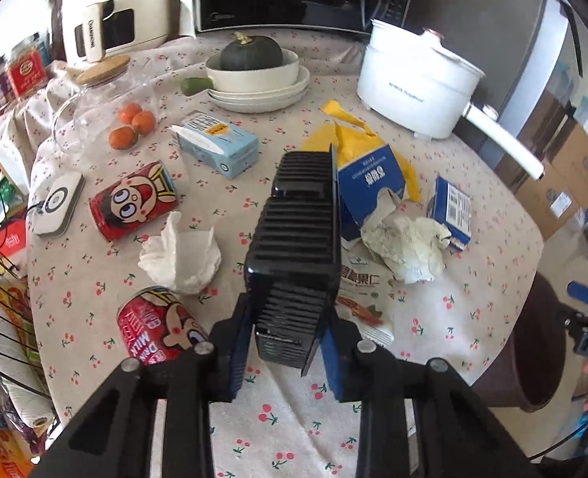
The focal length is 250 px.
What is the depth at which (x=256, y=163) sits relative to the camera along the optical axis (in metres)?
0.285

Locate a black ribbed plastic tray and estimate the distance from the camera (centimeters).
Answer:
(294, 247), 9.4 centimeters

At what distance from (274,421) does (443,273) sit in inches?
8.32

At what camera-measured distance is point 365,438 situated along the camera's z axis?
45mm

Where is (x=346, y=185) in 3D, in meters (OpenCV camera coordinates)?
(0.046, -0.047, 0.212)

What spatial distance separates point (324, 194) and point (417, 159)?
308 millimetres

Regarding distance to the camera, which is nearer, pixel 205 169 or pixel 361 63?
pixel 205 169

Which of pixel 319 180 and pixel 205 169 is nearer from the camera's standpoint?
pixel 319 180

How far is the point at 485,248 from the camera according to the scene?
25.6 cm

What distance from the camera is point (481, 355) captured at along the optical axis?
17.3 centimetres

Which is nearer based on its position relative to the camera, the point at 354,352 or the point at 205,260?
the point at 354,352

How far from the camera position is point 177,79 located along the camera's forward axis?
34.1 centimetres

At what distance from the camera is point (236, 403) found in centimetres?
15.2

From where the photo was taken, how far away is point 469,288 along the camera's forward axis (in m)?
0.217

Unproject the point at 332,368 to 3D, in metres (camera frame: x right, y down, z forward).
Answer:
(0.014, 0.045, 0.077)

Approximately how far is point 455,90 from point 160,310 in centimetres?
48.3

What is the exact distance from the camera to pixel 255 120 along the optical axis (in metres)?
0.337

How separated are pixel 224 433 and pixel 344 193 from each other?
0.220 meters
